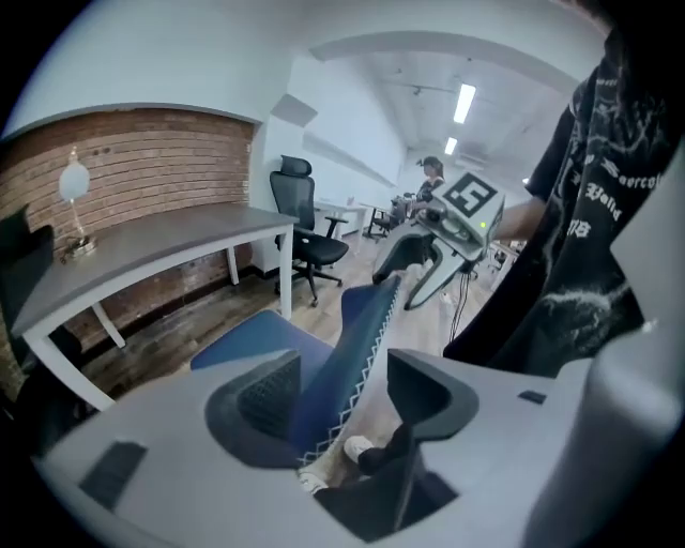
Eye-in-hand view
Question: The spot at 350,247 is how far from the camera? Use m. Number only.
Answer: 2.74

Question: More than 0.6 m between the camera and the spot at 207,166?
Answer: yep

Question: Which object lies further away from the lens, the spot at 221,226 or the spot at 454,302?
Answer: spot at 454,302

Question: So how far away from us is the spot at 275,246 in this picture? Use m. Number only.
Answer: 1.50

